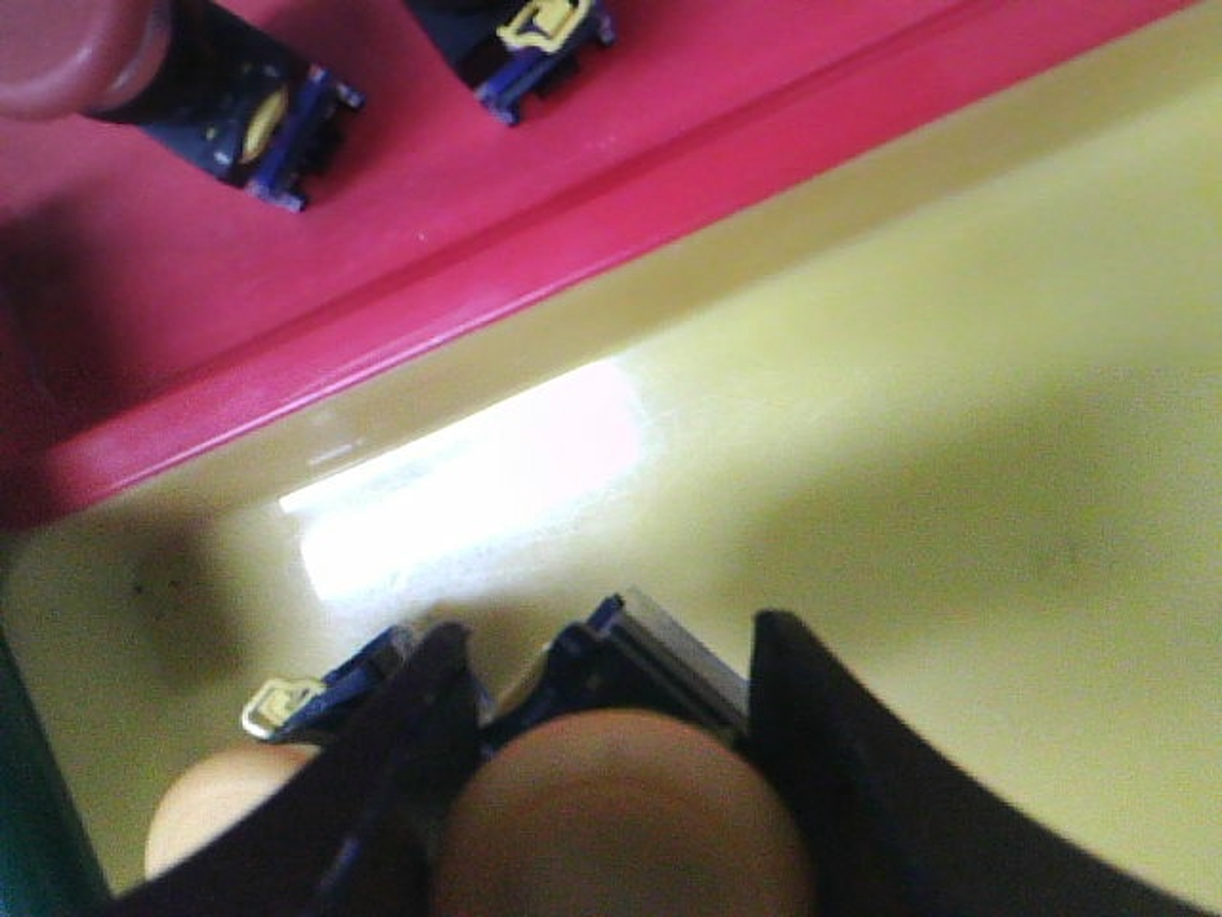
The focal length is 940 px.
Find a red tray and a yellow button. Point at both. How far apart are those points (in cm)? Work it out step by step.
Red tray: pixel (384, 251), depth ~ 21.5 cm
Yellow button: pixel (621, 812), depth ~ 9.0 cm
Gap across the image ~ 9.4 cm
Depth gap = 21.5 - 9.0 = 12.5 cm
Straight-line distance = sqrt(gap across the image**2 + depth gap**2) = sqrt(9.4**2 + 12.5**2) = 15.6 cm
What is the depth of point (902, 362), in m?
0.202
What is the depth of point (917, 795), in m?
0.075
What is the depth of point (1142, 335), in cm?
19.5
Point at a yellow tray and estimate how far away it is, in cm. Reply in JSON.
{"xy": [955, 440], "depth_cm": 20.1}
